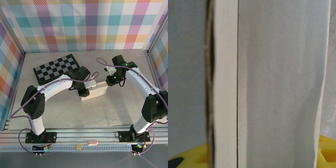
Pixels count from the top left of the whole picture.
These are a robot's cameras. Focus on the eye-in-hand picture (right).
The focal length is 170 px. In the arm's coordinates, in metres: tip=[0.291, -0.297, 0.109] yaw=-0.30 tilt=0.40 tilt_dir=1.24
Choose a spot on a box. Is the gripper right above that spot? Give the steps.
Box: pixel (279, 60)
Spot straight below the gripper: (273, 140)
Error right in the picture ≈ 0.002 m
Error up in the picture ≈ 0.042 m
Picture right, in the arm's axes = (cos(yaw), sin(yaw)) = (cos(-0.30), sin(-0.30)) = (0.955, -0.296)
Picture up, in the arm's axes = (-sin(yaw), cos(yaw)) = (0.296, 0.955)
Move = error right × picture right + error up × picture up = 0.002 × (0.955, -0.296) + 0.042 × (0.296, 0.955) = (0.014, 0.040) m
Goal = tip + move = (0.291, -0.297) + (0.014, 0.040) = (0.305, -0.257) m
Length of the move = √(0.014² + 0.040²) = 0.042 m
Lined up (within 0.02 m)? 0.042 ≥ 0.02, so no
